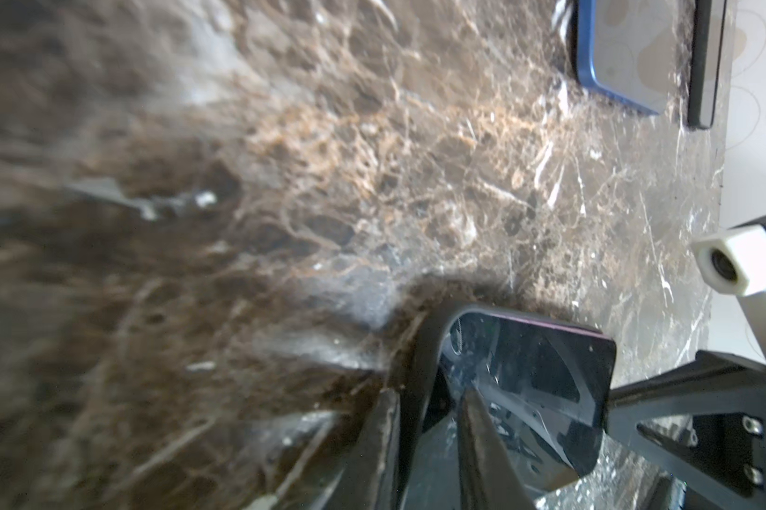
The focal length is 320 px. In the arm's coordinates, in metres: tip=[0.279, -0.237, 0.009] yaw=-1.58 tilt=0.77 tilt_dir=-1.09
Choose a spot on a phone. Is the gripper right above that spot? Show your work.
Phone: at (526, 386)
Spot straight below the gripper: (423, 410)
Error right in the picture ≈ 0.053 m
Error up in the picture ≈ -0.014 m, ignoring height (the point only appears above the landing spot because of the viewpoint)
Picture right, in the arm's axes = (cos(yaw), sin(yaw)) = (cos(-1.58), sin(-1.58)) = (-0.009, -1.000)
Picture up, in the arm's axes = (-sin(yaw), cos(yaw)) = (1.000, -0.009)
Move = error right × picture right + error up × picture up = 0.053 × (-0.009, -1.000) + (-0.014) × (1.000, -0.009) = (-0.014, -0.053) m
Goal = tip + move = (0.279, -0.237) + (-0.014, -0.053) = (0.265, -0.290) m
Length of the move = √((-0.014)² + (-0.053)²) = 0.055 m
Lined up (within 0.02 m)? 0.055 ≥ 0.02, so no
